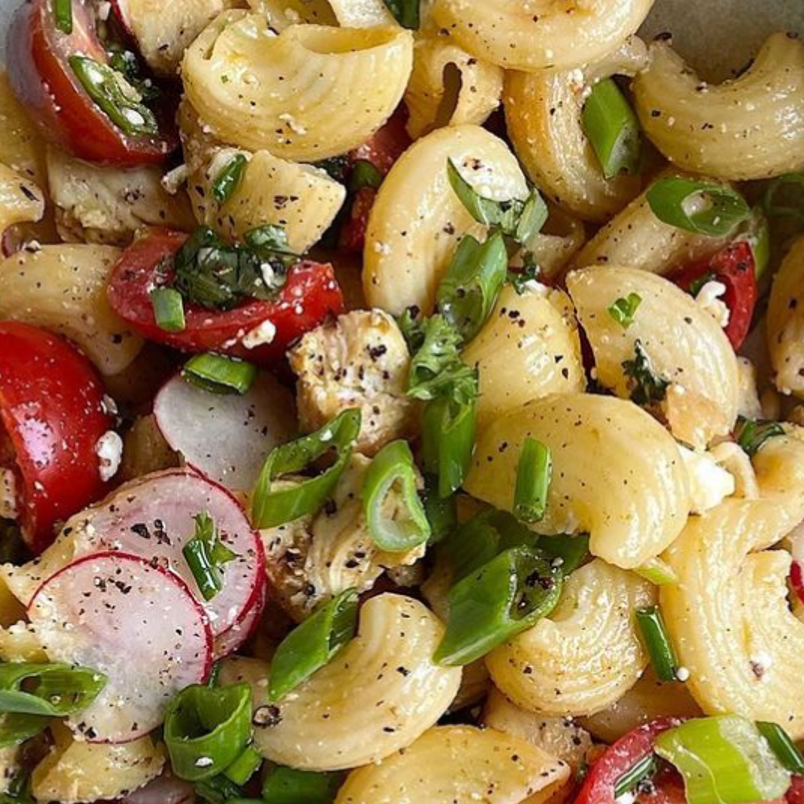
How wide is the chopped green onion located at (x=499, y=603) from the gripper's point of view?
=> 9 millimetres
What's the camera's distance to the chopped green onion located at (x=499, y=603)?
(A) 143 millimetres (B) 277 millimetres
=> B
From end to end, how long is the chopped green onion located at (x=499, y=603)?
=> 18 millimetres
What's the biggest dimension of the sliced cherry tomato located at (x=220, y=323)?
(A) 13 millimetres (B) 28 millimetres (C) 60 millimetres (D) 129 millimetres
=> B
